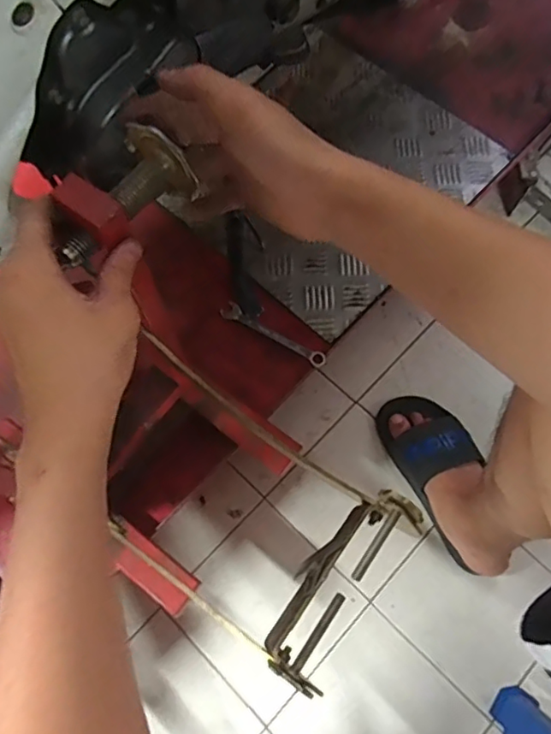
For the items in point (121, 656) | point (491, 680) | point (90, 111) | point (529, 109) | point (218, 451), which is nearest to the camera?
point (121, 656)

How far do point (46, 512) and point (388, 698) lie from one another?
62.5cm

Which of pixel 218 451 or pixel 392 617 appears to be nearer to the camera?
pixel 218 451

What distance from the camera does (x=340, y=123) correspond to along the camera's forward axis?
83.9cm

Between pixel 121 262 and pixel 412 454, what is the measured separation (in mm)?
559

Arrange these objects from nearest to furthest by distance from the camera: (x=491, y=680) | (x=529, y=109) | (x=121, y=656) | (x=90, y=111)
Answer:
1. (x=121, y=656)
2. (x=90, y=111)
3. (x=491, y=680)
4. (x=529, y=109)

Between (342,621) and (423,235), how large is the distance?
0.60 meters

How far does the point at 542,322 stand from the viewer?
27.6 centimetres

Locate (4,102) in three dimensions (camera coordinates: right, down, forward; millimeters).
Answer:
(-186, -182, 385)

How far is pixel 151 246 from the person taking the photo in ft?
2.52

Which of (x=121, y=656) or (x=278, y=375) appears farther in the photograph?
(x=278, y=375)

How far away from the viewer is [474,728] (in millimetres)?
691

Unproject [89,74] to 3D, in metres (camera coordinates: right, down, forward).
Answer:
(-0.149, -0.235, 0.449)

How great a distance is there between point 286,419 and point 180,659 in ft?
1.16

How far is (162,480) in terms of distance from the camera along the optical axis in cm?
62.2

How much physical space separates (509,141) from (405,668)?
74.6 cm

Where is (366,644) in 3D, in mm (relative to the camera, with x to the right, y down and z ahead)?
(119, 361, 728)

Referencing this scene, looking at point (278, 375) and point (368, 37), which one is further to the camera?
point (368, 37)

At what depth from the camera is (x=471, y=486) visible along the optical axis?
0.72 meters

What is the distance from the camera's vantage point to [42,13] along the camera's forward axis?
0.36 metres

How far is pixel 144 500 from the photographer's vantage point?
0.62 meters

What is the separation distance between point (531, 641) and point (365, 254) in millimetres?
332

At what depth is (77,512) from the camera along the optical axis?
0.26m
